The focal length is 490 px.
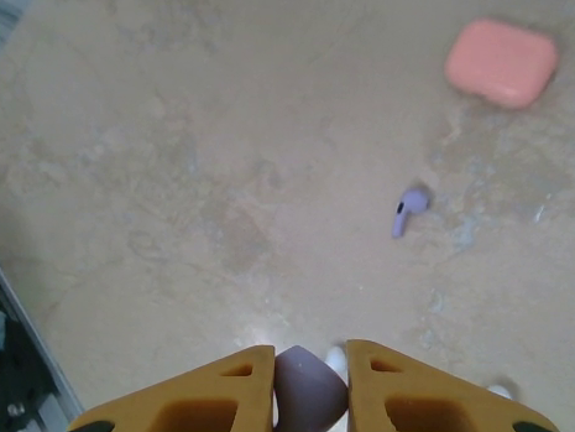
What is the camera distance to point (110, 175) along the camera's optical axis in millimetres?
447

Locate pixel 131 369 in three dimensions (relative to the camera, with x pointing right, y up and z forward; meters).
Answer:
(-0.124, -0.122, 0.400)

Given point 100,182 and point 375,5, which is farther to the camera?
point 100,182

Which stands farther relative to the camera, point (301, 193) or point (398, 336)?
point (301, 193)

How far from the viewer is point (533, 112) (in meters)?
0.28

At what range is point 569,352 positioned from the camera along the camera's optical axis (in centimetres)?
25.6

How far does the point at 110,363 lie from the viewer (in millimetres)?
411

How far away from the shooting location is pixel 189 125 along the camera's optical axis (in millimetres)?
411

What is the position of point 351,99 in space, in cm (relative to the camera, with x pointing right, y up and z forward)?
(4.6, 8.3, 34.1)

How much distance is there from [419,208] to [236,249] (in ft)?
0.46

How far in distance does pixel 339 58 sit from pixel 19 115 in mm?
374

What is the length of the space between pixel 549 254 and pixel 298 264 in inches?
6.24

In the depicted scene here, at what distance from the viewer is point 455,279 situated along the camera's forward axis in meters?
0.29

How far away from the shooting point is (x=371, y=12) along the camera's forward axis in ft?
1.13

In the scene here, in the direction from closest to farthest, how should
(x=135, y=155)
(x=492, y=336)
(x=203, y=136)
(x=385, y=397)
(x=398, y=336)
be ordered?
1. (x=385, y=397)
2. (x=492, y=336)
3. (x=398, y=336)
4. (x=203, y=136)
5. (x=135, y=155)

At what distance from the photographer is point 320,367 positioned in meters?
0.09

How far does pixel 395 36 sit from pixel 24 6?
51.8 cm

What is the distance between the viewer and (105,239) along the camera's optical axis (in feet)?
1.43

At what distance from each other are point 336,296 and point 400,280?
44 mm

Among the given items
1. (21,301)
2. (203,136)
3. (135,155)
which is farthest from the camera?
(21,301)

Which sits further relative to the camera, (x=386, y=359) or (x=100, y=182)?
(x=100, y=182)

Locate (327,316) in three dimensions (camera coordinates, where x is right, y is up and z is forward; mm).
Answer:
(27, -66, 327)

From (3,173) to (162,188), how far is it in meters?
0.23
